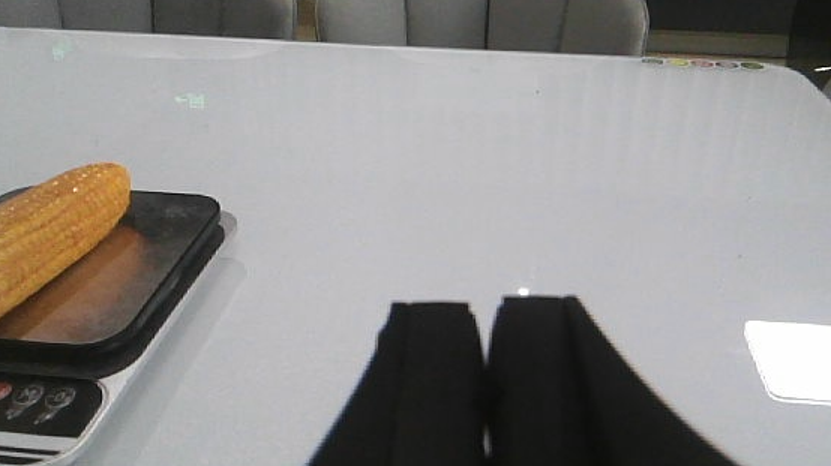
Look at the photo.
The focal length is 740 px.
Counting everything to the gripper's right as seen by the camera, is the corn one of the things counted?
no
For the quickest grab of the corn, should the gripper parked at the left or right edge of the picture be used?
left
